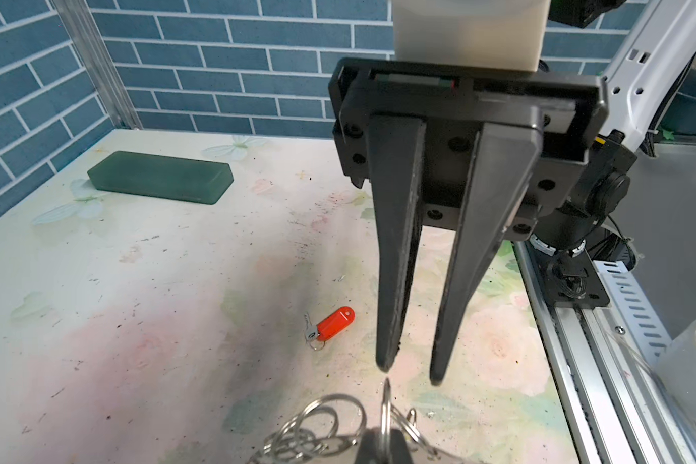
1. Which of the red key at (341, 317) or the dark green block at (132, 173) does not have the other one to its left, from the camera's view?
the dark green block
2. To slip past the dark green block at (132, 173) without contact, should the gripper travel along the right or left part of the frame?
right
